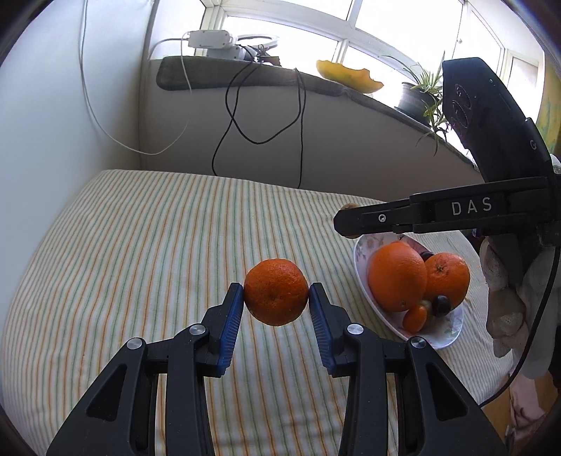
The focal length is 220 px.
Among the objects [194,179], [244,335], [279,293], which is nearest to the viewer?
[279,293]

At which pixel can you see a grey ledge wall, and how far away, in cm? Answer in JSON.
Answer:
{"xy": [333, 140], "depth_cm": 48.7}

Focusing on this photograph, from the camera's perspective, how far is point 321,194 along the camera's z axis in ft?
1.16

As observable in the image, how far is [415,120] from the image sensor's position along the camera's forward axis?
1.494 feet

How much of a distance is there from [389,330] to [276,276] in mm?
160

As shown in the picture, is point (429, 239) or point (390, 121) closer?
point (429, 239)

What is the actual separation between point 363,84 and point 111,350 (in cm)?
63.1

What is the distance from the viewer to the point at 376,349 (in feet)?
0.20

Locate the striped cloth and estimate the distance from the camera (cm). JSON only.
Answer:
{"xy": [140, 253], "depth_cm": 19.1}

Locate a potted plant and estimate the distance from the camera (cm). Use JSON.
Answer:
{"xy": [420, 94], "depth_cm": 40.4}

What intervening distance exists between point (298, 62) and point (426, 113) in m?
0.86

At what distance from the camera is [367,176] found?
567 millimetres

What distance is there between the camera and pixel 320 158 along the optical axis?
51.9 cm

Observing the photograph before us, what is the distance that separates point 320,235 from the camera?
0.28 metres

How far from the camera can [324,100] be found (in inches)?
16.36

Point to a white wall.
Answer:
[52,122]

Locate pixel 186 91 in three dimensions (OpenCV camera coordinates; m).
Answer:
(-0.193, -0.305, 0.360)

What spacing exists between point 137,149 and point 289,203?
1.347 feet

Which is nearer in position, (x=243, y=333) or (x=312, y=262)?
(x=243, y=333)

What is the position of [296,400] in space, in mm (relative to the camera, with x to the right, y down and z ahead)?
(15, 127, 125)

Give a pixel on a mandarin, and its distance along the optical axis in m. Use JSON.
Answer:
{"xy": [275, 296], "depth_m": 0.109}

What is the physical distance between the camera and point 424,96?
0.40 m
